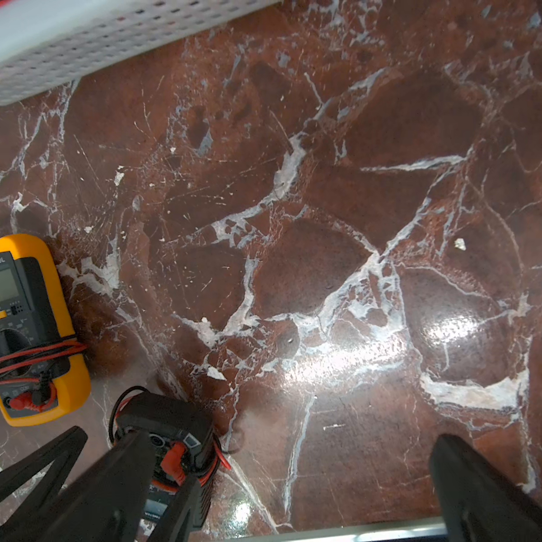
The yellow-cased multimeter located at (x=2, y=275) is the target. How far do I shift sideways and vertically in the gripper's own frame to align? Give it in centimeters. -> Left: 22.6 cm, down: 2.1 cm.
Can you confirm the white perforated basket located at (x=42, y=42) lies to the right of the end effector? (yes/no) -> No.
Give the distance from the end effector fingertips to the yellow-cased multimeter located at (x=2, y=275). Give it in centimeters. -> Approx. 27.0 cm.
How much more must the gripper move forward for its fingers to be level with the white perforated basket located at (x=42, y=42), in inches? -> Approx. 2.8 in.
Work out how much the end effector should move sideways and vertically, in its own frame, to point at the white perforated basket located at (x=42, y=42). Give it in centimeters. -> Left: 9.1 cm, up: 10.8 cm.
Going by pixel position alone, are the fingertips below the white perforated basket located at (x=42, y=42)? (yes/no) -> Yes.
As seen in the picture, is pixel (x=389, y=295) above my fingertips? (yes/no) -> Yes.
